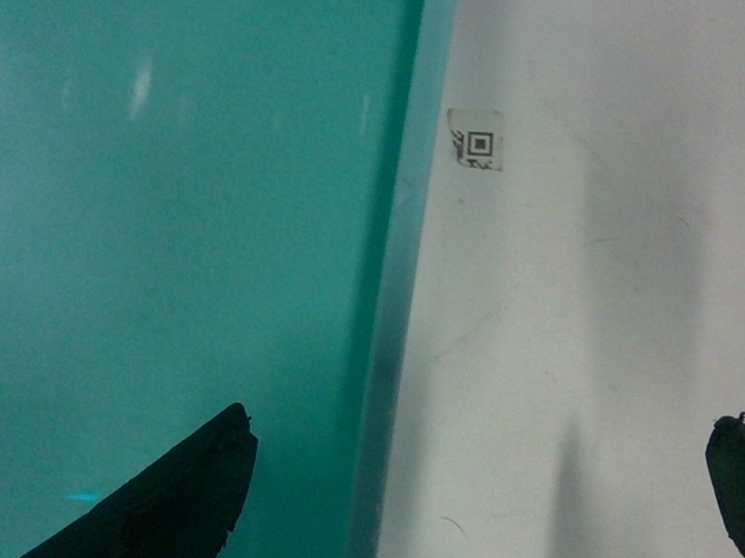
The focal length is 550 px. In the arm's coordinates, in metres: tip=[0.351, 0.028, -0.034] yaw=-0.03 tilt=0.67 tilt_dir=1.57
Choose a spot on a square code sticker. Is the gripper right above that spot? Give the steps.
Square code sticker: pixel (477, 140)
Going straight down, the gripper lands at: (463, 404)
Offset right in the image ≈ 0.004 m
Offset up in the image ≈ 0.085 m
Image right, in the arm's axes = (cos(yaw), sin(yaw)) = (cos(-0.03), sin(-0.03)) = (1.000, -0.030)
Image up, in the arm's axes = (-sin(yaw), cos(yaw)) = (0.030, 1.000)
Move = offset right × image right + offset up × image up = 0.004 × (1.000, -0.030) + 0.085 × (0.030, 1.000) = (0.007, 0.085) m
Goal = tip + move = (0.351, 0.028) + (0.007, 0.085) = (0.358, 0.113) m
Distance to move = √(0.007² + 0.085²) = 0.085 m
Lined up (within 0.02 m)? 0.085 ≥ 0.02, so no
